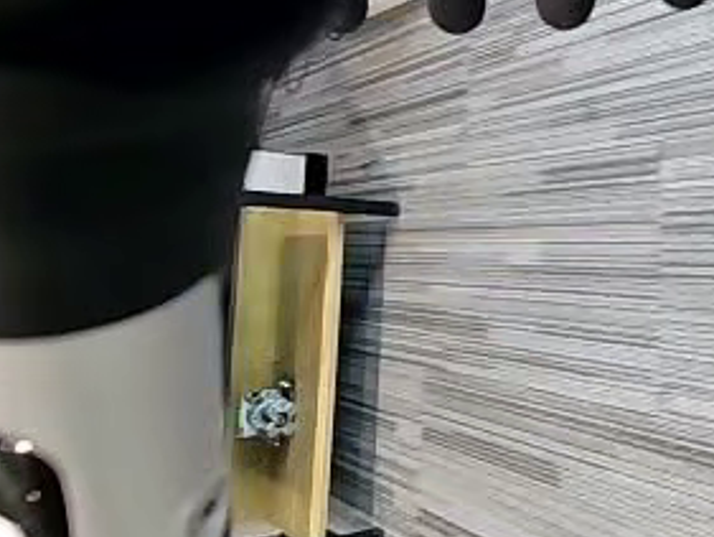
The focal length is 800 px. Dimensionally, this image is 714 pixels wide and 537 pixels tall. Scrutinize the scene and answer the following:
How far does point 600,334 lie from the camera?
2.862 feet

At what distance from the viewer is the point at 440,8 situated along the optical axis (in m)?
0.184

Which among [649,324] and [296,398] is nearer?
[649,324]

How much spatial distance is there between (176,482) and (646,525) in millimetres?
844

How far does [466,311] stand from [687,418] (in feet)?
1.166

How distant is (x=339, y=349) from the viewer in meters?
1.374

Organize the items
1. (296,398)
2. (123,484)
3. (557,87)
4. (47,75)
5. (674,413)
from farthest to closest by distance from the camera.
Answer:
1. (296,398)
2. (557,87)
3. (674,413)
4. (123,484)
5. (47,75)

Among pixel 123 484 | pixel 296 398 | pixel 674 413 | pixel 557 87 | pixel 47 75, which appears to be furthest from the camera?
pixel 296 398

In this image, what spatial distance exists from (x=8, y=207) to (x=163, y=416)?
2.3 cm

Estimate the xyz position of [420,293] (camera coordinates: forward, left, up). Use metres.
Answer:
(1.168, -0.097, -0.034)

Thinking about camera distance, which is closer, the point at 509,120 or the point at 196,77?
the point at 196,77

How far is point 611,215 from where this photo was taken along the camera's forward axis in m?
0.858

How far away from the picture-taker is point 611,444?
33.76 inches

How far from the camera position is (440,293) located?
1122 millimetres

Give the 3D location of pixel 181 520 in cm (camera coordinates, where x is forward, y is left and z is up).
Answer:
(7.6, 1.5, -2.2)

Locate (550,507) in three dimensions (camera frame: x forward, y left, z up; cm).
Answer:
(93.8, -22.6, -27.2)

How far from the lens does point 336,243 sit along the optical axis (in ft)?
4.240

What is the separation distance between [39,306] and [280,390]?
125.6 centimetres

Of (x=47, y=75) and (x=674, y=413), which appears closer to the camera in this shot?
(x=47, y=75)

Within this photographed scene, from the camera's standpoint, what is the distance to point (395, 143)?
1.239m

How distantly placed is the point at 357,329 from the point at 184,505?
1254 millimetres

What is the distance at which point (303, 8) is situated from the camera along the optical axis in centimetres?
5.6

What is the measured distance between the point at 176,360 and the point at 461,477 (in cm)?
105.7
